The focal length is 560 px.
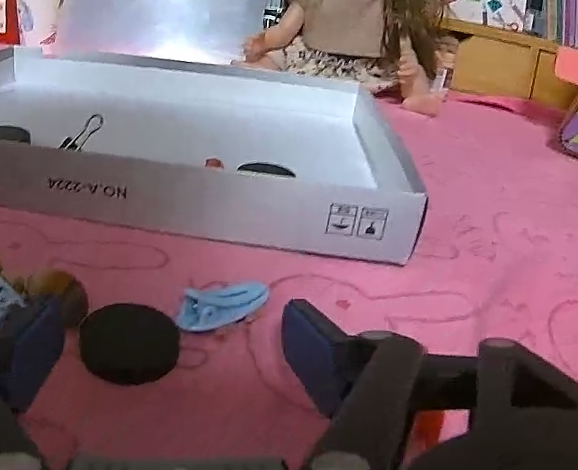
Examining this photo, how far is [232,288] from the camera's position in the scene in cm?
20.6

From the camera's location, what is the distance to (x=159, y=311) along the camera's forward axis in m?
0.188

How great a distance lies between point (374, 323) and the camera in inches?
8.69

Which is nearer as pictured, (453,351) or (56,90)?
(453,351)

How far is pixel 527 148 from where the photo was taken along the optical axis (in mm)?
494

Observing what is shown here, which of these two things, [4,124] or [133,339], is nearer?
[133,339]

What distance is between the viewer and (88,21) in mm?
548

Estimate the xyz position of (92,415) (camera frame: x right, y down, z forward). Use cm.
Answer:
(-5.5, 5.4, 15.3)

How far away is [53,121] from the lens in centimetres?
35.3

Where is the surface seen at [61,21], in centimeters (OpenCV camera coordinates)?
(-24.3, -23.2, 54.3)

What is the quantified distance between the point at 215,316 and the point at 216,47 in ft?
1.457

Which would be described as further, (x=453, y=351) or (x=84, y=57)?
(x=84, y=57)

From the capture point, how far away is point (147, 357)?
0.170 metres

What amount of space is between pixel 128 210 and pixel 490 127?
0.422 meters

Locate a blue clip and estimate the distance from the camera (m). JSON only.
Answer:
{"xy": [221, 303], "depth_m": 0.195}

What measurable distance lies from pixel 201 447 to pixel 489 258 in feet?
0.626

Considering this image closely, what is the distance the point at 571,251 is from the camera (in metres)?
0.306

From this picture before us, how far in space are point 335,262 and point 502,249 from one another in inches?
4.19
